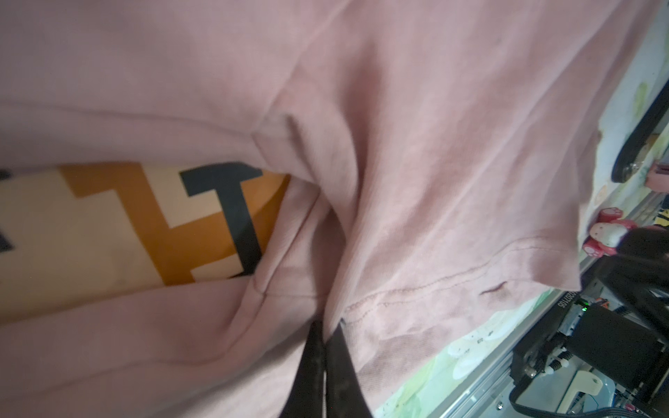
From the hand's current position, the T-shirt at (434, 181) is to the right.
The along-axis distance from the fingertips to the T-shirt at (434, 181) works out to 0.5 inches.
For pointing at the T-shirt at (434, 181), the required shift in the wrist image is up.
